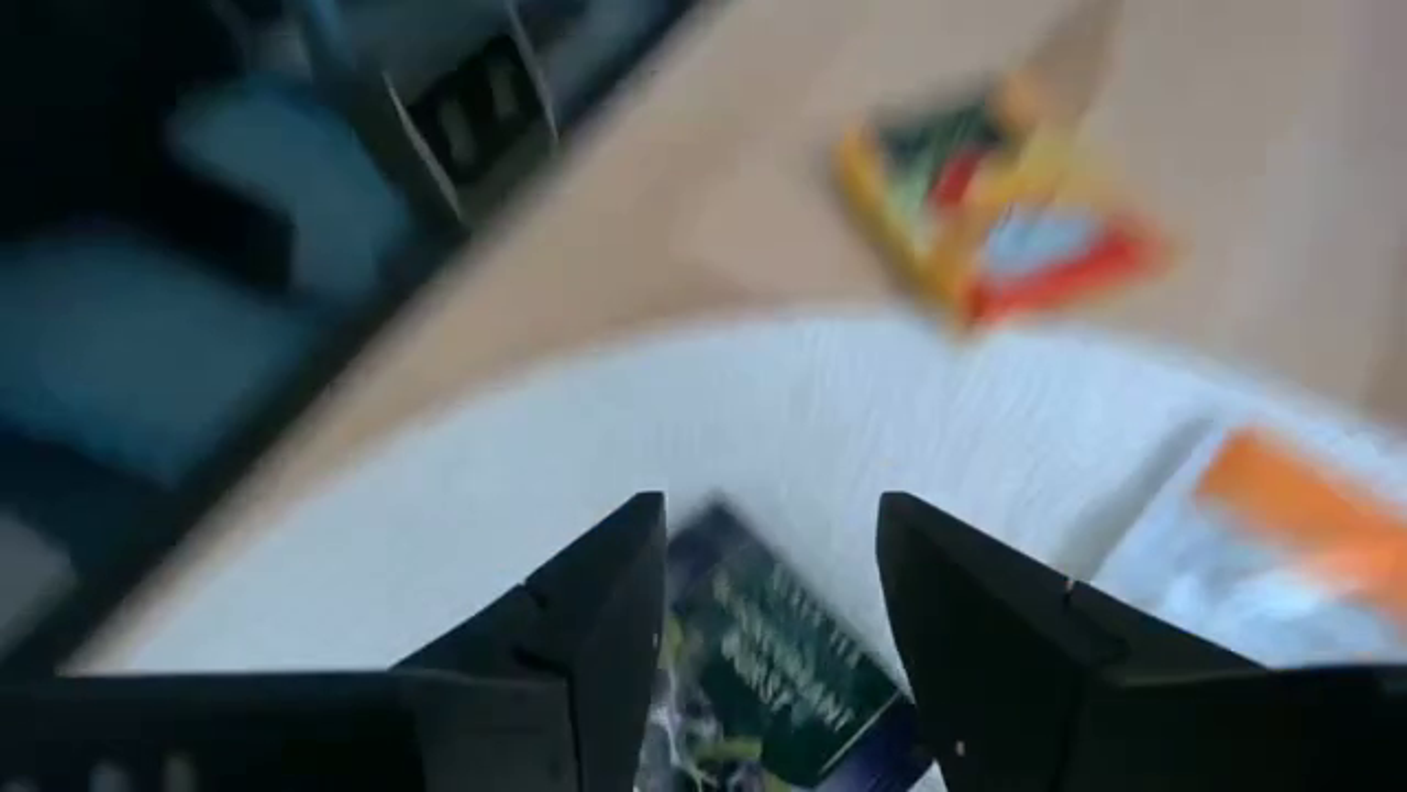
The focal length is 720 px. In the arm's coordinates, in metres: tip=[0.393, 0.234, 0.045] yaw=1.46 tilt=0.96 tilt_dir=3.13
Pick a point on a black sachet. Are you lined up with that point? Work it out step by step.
Black sachet: at (768, 658)
Where the gripper would land if it went straight down: (800, 613)
Gap right in the picture: about -0.007 m
Gap up in the picture: about -0.009 m
Picture right, in the arm's axes = (cos(yaw), sin(yaw)) = (cos(1.46), sin(1.46)) = (0.111, 0.994)
Picture up, in the arm's axes = (-sin(yaw), cos(yaw)) = (-0.994, 0.111)
Move = gap right * picture right + gap up * picture up = -0.007 * (0.111, 0.994) + (-0.009) * (-0.994, 0.111) = (0.008, -0.008) m
Goal = tip + move = (0.393, 0.234) + (0.008, -0.008) = (0.401, 0.226) m
Distance to move = sqrt(0.008^2 + (-0.008)^2) = 0.011 m
Lined up (within 0.02 m)? 0.011 < 0.02, so yes
